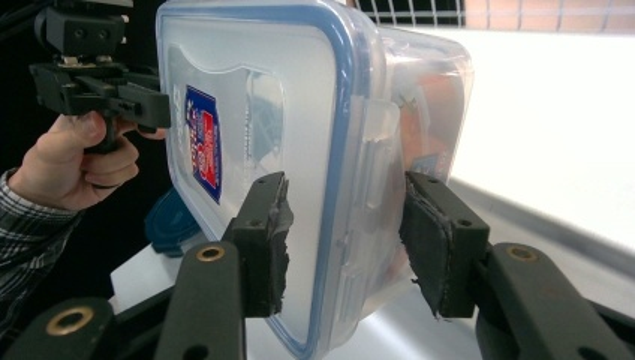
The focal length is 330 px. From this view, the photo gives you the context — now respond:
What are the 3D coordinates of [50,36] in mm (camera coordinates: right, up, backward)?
(-192, 104, -233)

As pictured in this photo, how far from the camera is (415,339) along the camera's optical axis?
1.018ft

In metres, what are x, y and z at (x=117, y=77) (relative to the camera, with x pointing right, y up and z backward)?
(-0.158, 0.083, -0.257)

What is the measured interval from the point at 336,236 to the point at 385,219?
0.066 ft

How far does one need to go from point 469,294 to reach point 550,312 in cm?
2.4

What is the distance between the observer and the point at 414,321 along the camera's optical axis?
0.322 meters

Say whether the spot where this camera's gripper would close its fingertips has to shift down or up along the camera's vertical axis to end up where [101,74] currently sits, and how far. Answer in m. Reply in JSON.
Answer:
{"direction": "up", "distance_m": 0.090}

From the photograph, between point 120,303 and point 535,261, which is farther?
point 120,303

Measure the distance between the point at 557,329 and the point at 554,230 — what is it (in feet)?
1.083

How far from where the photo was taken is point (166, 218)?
1.610 feet

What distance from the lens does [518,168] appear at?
1.258ft

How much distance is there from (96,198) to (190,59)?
0.639 feet

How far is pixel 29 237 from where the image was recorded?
30.2 centimetres

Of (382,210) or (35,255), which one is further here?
(35,255)

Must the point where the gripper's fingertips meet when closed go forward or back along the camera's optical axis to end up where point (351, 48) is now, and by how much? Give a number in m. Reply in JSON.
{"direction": "back", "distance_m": 0.033}

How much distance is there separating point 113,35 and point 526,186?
16.80 inches

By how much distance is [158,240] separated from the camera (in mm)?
463

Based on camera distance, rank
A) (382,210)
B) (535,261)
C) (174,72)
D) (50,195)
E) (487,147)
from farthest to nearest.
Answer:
(487,147)
(50,195)
(174,72)
(382,210)
(535,261)

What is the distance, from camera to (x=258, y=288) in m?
0.075

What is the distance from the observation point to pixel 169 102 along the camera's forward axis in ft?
0.753

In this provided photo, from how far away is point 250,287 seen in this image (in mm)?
74

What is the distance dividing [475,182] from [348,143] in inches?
14.02

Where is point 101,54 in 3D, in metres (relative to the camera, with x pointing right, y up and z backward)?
(-0.169, 0.099, -0.253)

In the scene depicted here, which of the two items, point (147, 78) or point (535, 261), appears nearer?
point (535, 261)

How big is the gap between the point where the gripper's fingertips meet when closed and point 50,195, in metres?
0.296

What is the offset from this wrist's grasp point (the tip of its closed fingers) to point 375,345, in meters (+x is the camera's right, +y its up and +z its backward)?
(0.049, -0.155, -0.208)

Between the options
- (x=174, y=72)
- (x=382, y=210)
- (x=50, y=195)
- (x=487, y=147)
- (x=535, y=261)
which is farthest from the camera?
(x=487, y=147)
